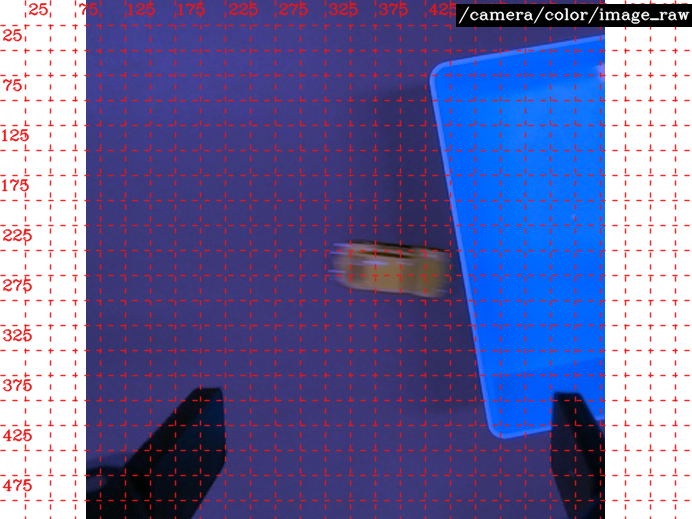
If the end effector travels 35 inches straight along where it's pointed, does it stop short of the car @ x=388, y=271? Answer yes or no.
no
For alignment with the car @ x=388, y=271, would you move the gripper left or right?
left
